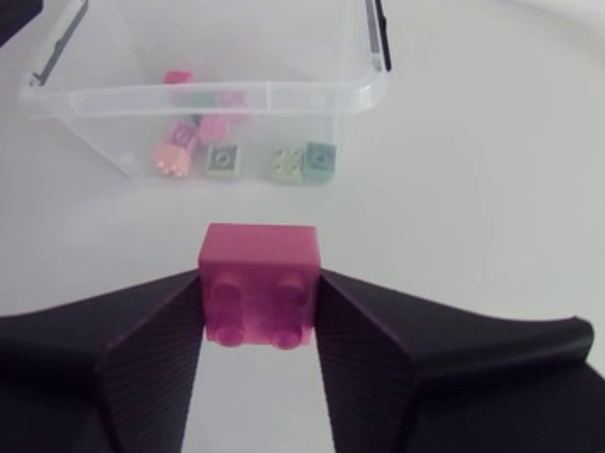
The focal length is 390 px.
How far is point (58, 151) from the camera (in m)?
0.463
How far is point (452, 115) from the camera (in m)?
0.406
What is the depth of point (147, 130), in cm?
30.9
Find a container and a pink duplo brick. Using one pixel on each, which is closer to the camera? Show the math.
Container: at (213, 63), depth ≈ 44.0 cm
Pink duplo brick: at (257, 257), depth ≈ 9.3 cm
Compare the depths: 9.3 < 44.0
Closer: pink duplo brick
